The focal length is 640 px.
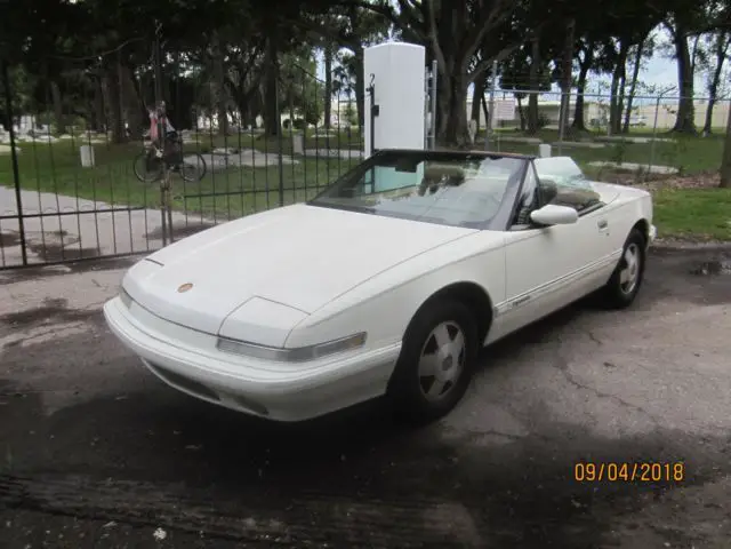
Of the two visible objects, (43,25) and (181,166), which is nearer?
(181,166)

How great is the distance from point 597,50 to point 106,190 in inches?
1725

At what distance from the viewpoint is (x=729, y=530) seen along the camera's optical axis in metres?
2.74

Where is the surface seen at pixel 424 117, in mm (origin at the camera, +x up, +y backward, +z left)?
(2005, -8156, -751)

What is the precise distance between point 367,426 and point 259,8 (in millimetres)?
16194

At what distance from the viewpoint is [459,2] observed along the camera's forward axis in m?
21.8

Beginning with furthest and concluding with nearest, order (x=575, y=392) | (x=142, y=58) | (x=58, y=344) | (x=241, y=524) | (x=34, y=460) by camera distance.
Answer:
(x=142, y=58), (x=58, y=344), (x=575, y=392), (x=34, y=460), (x=241, y=524)

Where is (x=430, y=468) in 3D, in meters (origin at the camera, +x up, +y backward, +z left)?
(-0.96, -3.18, -0.32)

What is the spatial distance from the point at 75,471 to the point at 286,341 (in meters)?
1.31

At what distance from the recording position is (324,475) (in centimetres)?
313

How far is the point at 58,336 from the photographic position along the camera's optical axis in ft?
16.3

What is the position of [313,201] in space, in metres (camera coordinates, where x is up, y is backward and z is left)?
(0.54, -4.75, 0.39)

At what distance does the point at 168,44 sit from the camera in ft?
24.3

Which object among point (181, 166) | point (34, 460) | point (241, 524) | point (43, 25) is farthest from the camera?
point (43, 25)

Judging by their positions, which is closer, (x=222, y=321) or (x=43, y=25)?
(x=222, y=321)

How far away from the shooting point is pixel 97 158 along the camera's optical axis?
45.6 ft

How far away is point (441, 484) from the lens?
305 cm

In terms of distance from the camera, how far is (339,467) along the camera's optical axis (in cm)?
321

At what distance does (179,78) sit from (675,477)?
6.61 meters

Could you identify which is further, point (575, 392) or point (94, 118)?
point (94, 118)

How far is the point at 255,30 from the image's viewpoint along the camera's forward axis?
1811 centimetres

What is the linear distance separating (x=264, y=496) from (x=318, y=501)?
0.25 meters

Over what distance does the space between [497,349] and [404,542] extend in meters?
2.37
